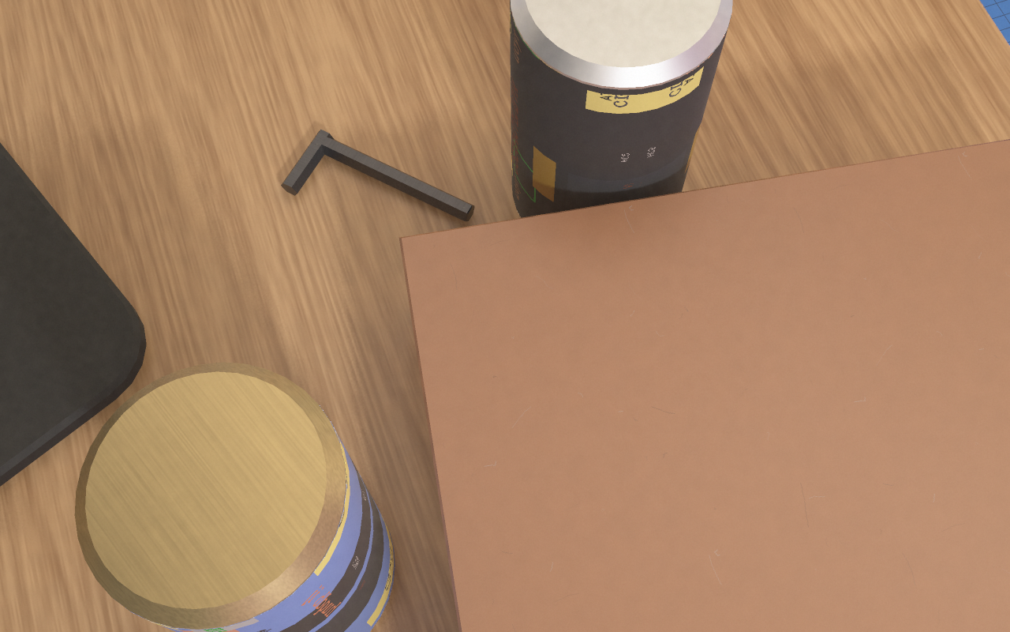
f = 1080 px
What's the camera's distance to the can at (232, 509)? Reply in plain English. 25.7 centimetres from the camera.
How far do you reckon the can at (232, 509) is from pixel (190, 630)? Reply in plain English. Roughly 2.9 centimetres in a straight line.
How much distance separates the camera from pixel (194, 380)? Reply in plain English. About 26.9 centimetres.
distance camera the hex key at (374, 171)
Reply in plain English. 42.5 centimetres or so.
